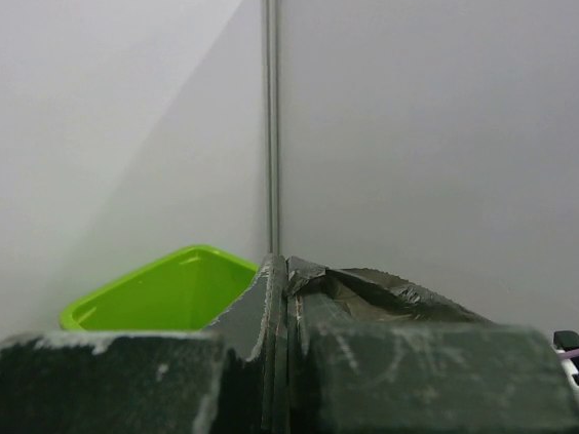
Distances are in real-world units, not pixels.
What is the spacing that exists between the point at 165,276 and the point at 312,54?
0.564m

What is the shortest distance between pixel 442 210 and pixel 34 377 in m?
0.853

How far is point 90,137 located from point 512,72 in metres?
0.720

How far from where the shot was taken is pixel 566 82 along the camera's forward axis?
0.623 m

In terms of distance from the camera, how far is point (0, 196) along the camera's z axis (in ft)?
1.967

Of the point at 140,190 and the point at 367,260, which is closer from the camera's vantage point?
the point at 140,190

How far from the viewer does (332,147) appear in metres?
0.932

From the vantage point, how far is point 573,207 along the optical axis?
2.208 ft

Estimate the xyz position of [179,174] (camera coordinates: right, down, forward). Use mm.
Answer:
(-231, -88, 845)

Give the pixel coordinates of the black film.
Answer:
(376, 285)

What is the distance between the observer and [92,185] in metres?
0.707

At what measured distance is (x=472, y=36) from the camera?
0.683 metres

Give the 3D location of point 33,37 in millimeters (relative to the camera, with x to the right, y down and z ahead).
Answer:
(-372, -261, 583)

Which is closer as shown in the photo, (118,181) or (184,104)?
(118,181)

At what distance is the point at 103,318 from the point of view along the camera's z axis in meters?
0.664

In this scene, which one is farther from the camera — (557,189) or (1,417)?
(557,189)

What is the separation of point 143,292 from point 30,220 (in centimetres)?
21.8

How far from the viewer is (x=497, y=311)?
81.4 cm
